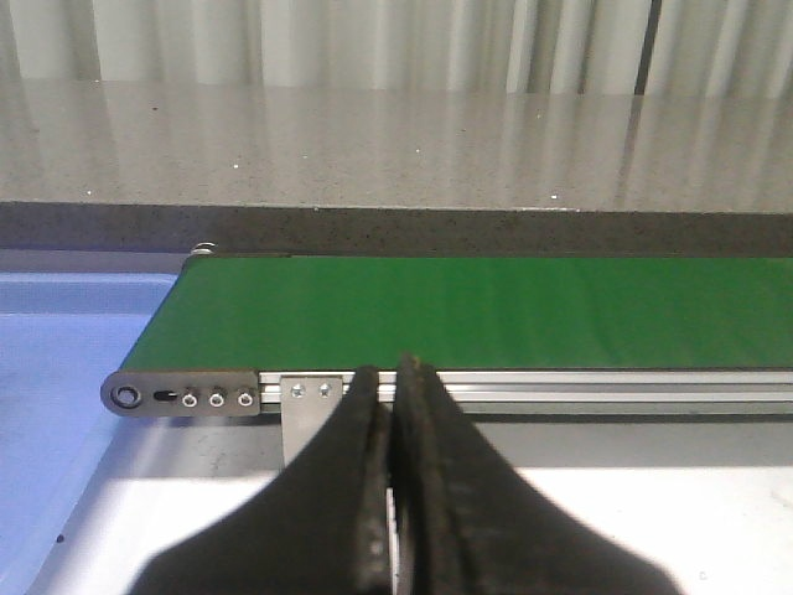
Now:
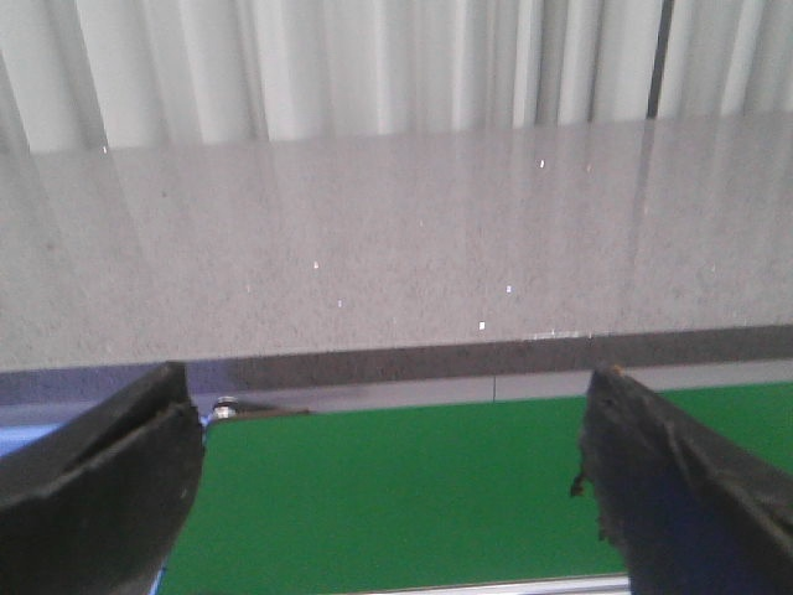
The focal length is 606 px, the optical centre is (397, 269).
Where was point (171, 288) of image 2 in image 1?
[156, 161]
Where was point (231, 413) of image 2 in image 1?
[210, 252]
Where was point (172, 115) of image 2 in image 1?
[169, 52]
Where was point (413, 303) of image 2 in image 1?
[402, 183]
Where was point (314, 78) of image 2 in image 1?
[313, 27]
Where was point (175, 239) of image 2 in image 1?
[163, 134]
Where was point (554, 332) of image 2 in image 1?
[542, 207]
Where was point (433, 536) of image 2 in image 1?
[413, 339]
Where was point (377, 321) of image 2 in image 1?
[365, 192]
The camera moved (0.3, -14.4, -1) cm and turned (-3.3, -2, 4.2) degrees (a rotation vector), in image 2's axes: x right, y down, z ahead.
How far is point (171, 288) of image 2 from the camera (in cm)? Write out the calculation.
Match in image 1: (156, 161)
Lens distortion: small
With the camera's turn undone = (156, 161) rotated by (3.3, 2, -4.2) degrees = (169, 144)
Parallax in y = 144 − 288 = -144 px
Pixels from centre = 144 − 269 = -125 px
Depth = (focal length × move down − pixels from centre × move ahead) / parallax = (606 × (-14.4) − (-125) × (-1)) / (-144) = (-8726.4 − 125) / (-144) = -8851.4 / (-144) = 61.5 cm
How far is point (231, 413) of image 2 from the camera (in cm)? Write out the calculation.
Match in image 1: (210, 252)
Lens distortion: small
With the camera's turn undone = (210, 252) rotated by (3.3, 2, -4.2) degrees = (230, 230)
Parallax in y = 230 − 413 = -183 px
Pixels from centre = 230 − 269 = -39 px
Depth = (focal length × move down − pixels from centre × move ahead) / parallax = (606 × (-14.4) − (-39) × (-1)) / (-183) = (-8726.4 − 39) / (-183) = -8765.4 / (-183) = 47.9 cm
